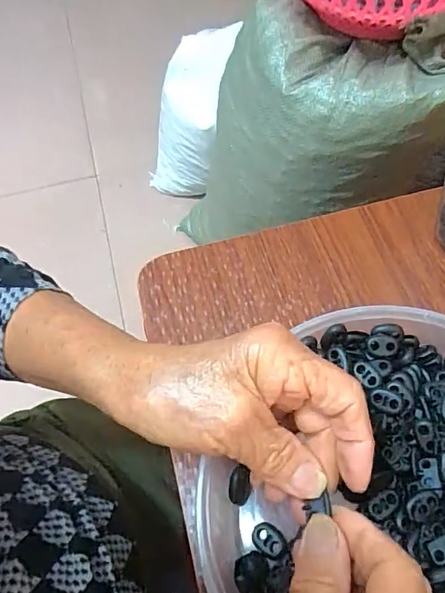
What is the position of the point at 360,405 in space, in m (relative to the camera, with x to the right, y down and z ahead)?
(0.062, 0.048, 0.201)

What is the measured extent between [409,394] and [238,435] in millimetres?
142

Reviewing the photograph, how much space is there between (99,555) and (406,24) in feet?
2.00

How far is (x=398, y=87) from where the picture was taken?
522 millimetres

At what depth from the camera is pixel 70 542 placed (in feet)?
0.99

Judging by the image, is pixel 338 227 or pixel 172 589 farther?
pixel 172 589

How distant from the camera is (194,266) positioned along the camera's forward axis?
1.259 feet

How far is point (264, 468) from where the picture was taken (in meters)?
0.20

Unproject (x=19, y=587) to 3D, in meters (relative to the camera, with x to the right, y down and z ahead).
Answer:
(-0.102, 0.150, 0.262)

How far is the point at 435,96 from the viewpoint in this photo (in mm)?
518

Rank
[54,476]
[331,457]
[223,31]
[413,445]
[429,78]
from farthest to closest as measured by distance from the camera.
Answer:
[223,31] > [429,78] > [54,476] > [413,445] > [331,457]

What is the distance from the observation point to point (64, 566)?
11.31 inches

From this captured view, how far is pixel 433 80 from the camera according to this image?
534 millimetres

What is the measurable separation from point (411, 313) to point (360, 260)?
8.6 cm

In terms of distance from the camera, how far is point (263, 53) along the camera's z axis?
57.9 centimetres

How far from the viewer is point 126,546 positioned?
338mm

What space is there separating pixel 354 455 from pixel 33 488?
21.3 centimetres

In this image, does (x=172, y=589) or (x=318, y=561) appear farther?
(x=172, y=589)

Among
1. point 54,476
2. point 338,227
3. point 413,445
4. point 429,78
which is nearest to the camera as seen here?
point 413,445

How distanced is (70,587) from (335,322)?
0.717 feet

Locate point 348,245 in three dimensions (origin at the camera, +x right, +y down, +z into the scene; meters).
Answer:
(0.107, -0.043, 0.382)

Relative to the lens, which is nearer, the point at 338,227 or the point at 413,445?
the point at 413,445

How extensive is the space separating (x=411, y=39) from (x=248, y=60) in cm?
21.3
